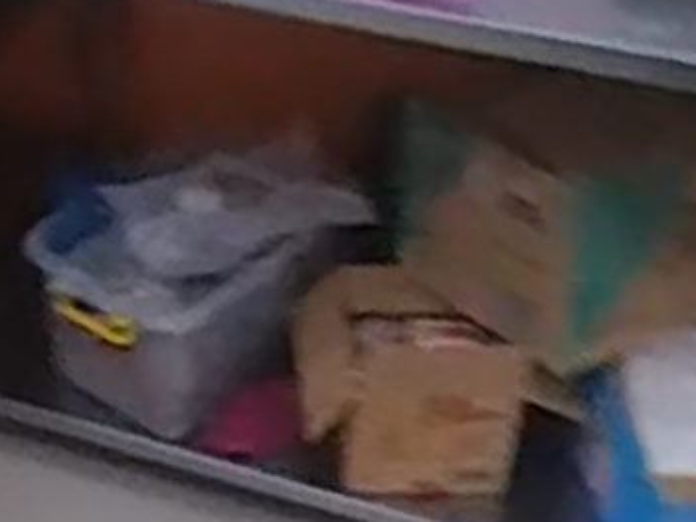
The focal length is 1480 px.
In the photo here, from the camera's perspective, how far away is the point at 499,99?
1.864 meters

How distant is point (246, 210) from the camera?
192.2 cm

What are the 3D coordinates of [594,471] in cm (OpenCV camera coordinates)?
(30.1, 26.3, 191.0)

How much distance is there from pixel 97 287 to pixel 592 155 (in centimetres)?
64.5

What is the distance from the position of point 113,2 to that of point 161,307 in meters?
0.467

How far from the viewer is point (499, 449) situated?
1921 mm

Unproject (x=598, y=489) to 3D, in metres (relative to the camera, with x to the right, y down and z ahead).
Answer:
(0.306, 0.285, 1.911)

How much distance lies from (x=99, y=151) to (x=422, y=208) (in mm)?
512

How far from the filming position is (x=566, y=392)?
188.2cm

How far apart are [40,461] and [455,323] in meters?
0.631

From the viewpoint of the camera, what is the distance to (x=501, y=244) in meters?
1.884

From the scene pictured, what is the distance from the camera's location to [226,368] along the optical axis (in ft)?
6.511

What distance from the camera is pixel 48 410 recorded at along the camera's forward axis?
200.7 centimetres

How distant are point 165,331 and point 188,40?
45.1cm

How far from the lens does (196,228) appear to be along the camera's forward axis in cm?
192.1

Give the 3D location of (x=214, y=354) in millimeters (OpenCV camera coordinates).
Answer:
(-178, 124, 1953)

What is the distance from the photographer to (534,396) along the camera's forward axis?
74.12 inches
